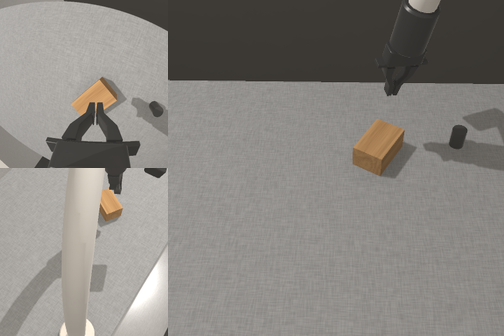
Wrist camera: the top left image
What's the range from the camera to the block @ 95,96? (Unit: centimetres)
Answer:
22.8 centimetres
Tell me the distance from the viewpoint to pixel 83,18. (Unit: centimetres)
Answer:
24.2 centimetres
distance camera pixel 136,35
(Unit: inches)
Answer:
8.4 inches
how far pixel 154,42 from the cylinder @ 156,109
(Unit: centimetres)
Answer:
15.8 centimetres
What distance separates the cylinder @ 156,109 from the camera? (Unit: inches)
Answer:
7.8 inches
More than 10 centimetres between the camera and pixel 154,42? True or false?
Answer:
true
